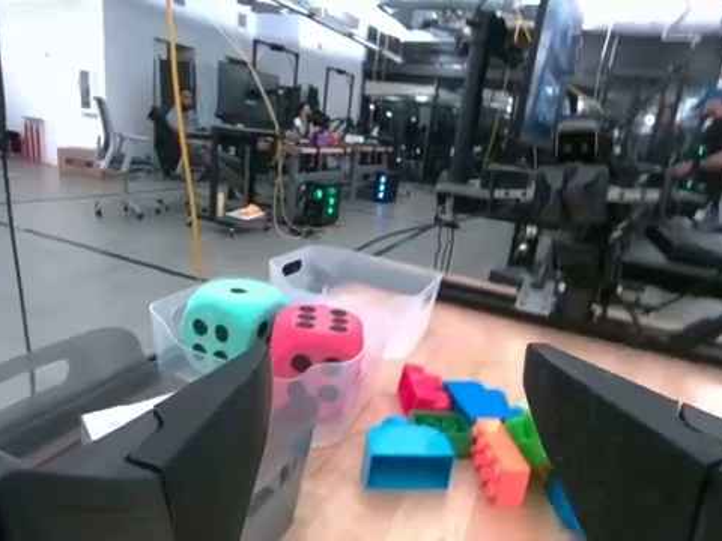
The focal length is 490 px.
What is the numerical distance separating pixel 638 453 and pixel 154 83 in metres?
6.552

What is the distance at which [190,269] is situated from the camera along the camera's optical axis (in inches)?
129.72

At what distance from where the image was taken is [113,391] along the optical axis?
1.161ft

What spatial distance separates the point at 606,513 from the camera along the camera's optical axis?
7.8 centimetres

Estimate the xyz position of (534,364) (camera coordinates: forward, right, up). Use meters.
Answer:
(0.102, 0.036, -0.020)

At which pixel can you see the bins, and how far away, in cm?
(336,394), 38.3 cm

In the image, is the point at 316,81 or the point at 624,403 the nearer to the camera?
the point at 624,403

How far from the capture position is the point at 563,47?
126.1 centimetres

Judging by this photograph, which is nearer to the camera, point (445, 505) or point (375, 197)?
point (445, 505)

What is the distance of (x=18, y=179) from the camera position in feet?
17.739

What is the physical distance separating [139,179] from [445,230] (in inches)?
207.07

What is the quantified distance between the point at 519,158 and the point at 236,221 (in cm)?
356.5

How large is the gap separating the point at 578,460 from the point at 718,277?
1.013 meters

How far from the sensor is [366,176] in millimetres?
5716

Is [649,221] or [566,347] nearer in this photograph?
[649,221]

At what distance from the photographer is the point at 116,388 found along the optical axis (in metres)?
0.355

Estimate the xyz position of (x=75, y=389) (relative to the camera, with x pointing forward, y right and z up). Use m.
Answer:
(0.339, -0.203, -0.085)

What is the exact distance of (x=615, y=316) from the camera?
0.743 meters
